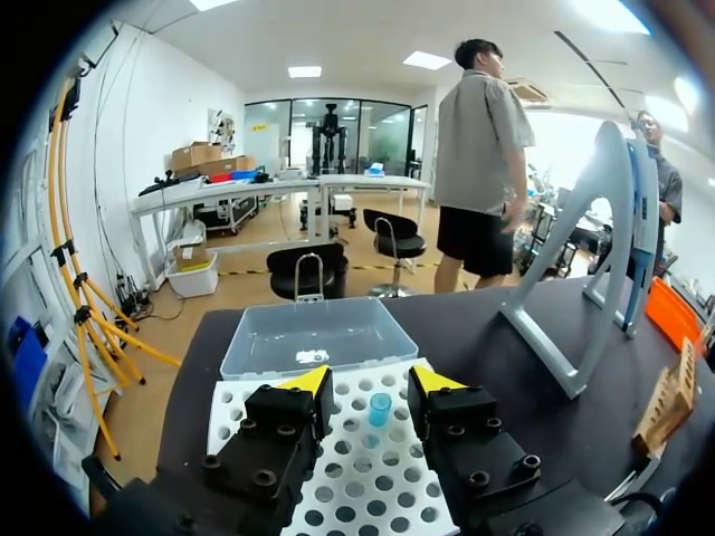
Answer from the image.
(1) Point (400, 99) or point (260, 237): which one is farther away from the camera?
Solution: point (400, 99)
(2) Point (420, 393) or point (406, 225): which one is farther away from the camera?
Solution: point (406, 225)
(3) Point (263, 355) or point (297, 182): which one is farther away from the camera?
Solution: point (297, 182)
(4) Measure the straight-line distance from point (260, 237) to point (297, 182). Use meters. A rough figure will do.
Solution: 1.4
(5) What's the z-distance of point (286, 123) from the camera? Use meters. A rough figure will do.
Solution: 4.3
